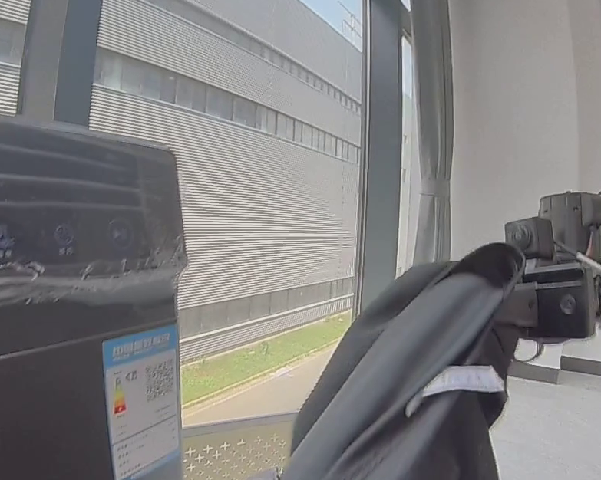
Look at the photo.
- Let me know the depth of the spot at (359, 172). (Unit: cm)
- Roughly 177 cm from the viewpoint.
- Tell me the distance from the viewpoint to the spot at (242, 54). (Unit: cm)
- Maybe 109 cm.
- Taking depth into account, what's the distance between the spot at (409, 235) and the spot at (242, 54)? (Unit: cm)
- Roughly 137 cm.
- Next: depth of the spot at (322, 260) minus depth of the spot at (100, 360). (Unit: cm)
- The gap is 126 cm.
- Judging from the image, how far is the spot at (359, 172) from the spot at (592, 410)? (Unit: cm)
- ~163 cm
